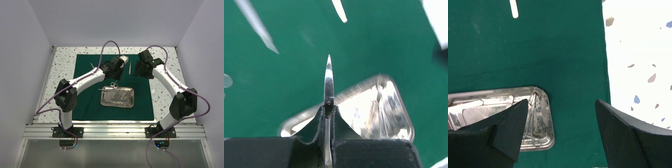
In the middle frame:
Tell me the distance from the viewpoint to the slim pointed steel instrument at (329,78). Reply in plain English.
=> Estimated at 13.6 centimeters.
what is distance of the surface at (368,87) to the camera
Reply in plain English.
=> Its depth is about 26.9 centimeters.
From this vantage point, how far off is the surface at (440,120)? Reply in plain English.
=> Its depth is about 29.4 centimeters.
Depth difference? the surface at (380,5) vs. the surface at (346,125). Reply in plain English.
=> Close to 16.0 centimeters.
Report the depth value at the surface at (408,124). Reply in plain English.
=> Estimated at 28.4 centimeters.
